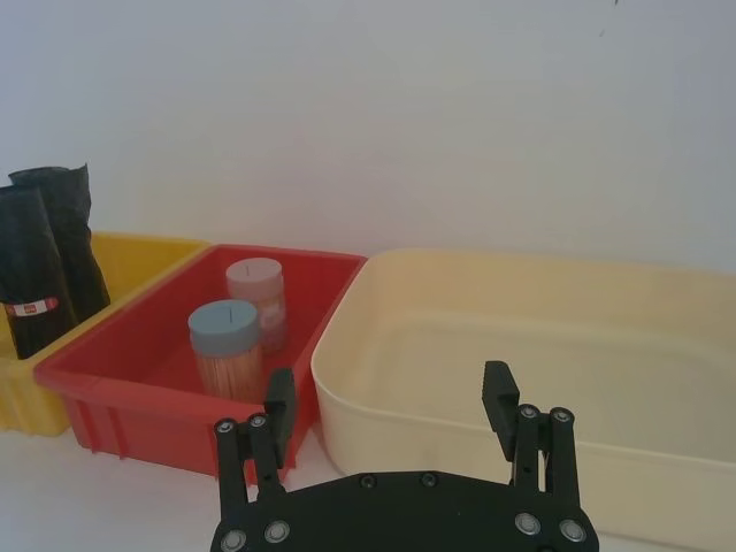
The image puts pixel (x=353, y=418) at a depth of twenty-six centimetres.
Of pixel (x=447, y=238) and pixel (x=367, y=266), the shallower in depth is pixel (x=367, y=266).
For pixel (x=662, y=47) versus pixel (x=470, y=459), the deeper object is pixel (x=662, y=47).
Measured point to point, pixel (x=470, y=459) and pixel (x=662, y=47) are thirty-seven centimetres apart.
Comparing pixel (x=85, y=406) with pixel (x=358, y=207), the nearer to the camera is pixel (x=85, y=406).
